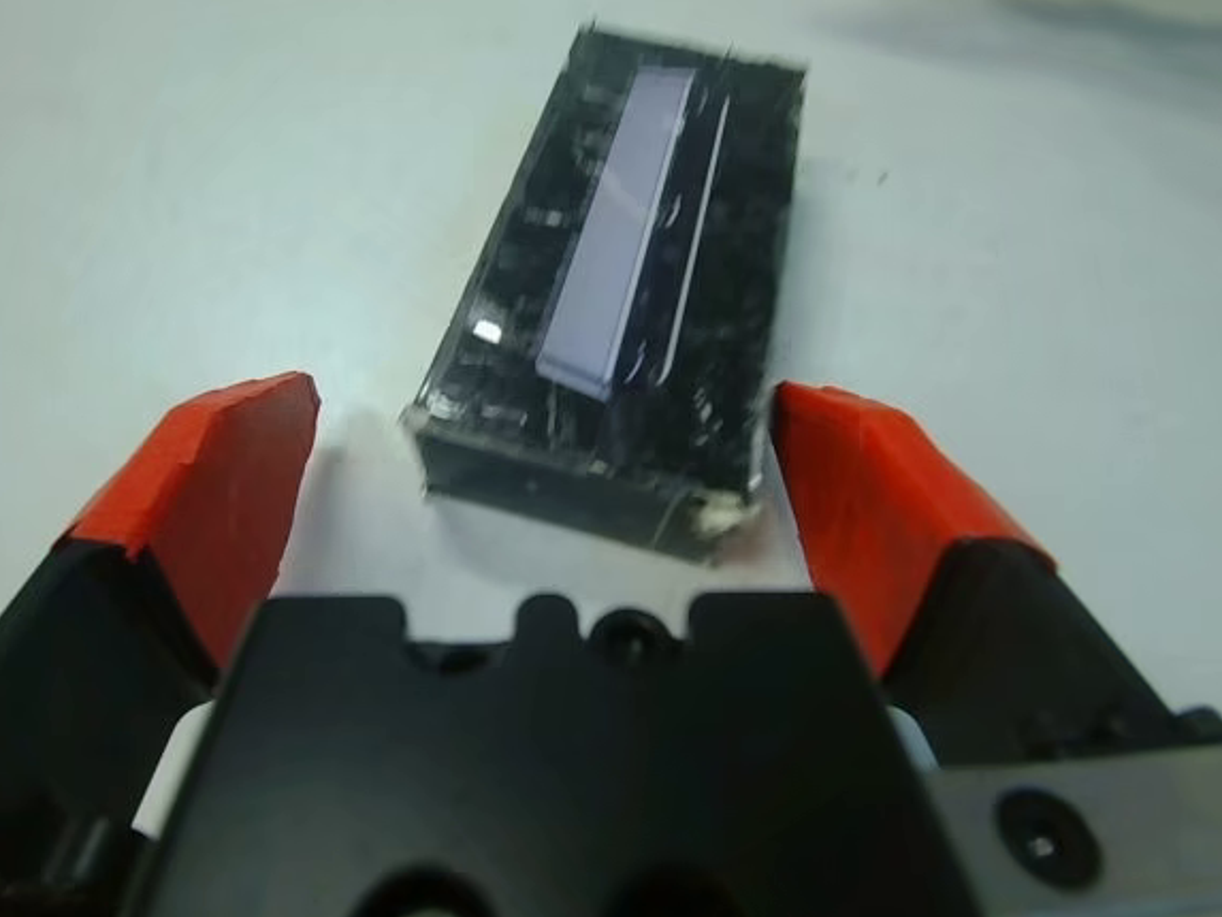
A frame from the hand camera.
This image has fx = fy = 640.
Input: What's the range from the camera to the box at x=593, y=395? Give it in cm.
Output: I'd estimate 10.2cm.
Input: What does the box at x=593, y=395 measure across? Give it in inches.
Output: Around 2.1in across.
